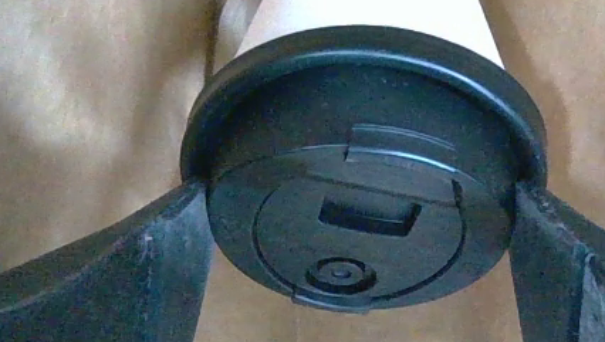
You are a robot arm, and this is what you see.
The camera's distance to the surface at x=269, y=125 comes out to 4.9 inches.
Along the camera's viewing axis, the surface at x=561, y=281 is 3.8 inches out.
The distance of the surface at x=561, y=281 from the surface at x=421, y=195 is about 1.4 inches.
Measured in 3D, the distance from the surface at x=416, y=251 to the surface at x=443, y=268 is 0.3 inches.
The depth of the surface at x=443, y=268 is 5.5 inches.
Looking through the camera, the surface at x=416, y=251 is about 5.4 inches away.
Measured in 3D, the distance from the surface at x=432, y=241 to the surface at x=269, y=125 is 1.7 inches.
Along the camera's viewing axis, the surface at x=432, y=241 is 5.3 inches out.
